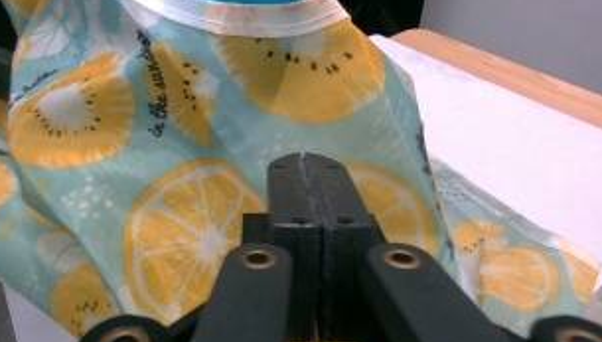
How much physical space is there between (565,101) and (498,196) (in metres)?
0.203

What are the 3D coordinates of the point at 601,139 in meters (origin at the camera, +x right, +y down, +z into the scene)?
(0.269, -0.029, 0.407)

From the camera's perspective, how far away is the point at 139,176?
132mm

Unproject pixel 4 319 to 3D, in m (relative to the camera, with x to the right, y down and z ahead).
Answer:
(-0.727, 0.365, 0.998)

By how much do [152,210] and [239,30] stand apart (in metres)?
0.060

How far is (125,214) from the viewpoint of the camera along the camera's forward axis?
5.02 inches

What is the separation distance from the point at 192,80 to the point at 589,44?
1.538 metres

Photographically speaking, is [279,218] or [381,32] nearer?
[279,218]

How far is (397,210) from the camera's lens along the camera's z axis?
0.128 metres

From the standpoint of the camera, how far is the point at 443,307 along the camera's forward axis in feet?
0.196

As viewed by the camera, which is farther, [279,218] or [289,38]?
[289,38]

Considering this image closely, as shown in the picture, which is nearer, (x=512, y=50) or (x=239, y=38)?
(x=239, y=38)

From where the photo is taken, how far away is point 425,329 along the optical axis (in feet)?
0.183

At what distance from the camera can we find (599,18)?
4.207 feet

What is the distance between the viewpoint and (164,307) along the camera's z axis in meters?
0.117

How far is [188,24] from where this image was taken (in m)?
0.113

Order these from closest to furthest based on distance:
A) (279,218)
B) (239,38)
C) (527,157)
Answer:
1. (279,218)
2. (239,38)
3. (527,157)

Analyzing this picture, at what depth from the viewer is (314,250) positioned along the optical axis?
0.263 ft

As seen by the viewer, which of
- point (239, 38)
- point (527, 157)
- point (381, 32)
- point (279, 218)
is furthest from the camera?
point (381, 32)

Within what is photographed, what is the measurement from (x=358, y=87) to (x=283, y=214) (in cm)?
5.2

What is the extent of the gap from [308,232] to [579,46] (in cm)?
157.0

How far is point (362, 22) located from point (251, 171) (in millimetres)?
1512

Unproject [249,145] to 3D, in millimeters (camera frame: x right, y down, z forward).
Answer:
(-16, -8, 128)
